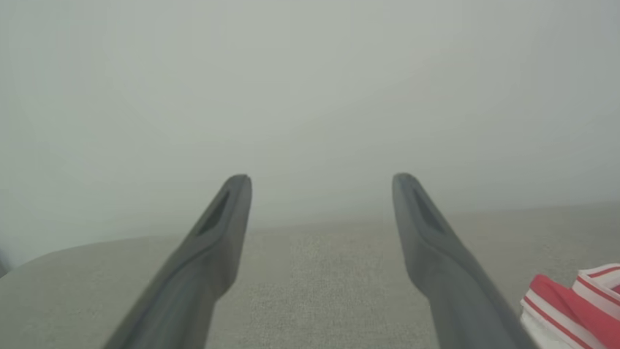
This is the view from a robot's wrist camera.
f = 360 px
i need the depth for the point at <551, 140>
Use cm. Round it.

62cm

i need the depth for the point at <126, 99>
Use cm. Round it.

61cm

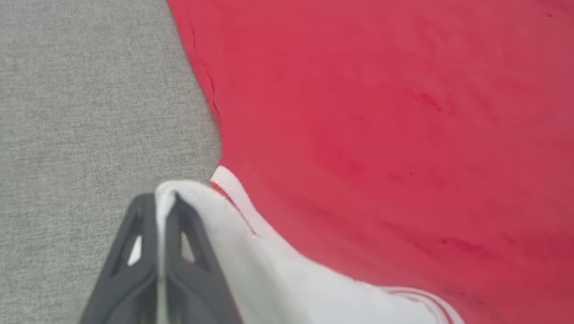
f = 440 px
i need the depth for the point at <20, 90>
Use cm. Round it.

21cm

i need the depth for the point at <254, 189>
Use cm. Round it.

20cm

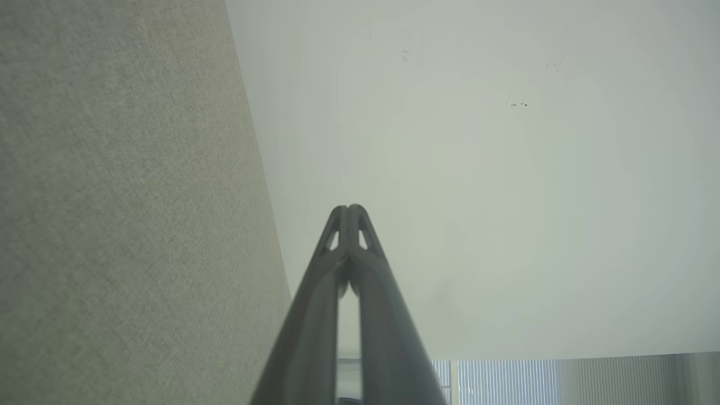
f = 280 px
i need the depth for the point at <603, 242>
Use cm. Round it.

67cm

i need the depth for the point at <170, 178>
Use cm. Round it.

20cm

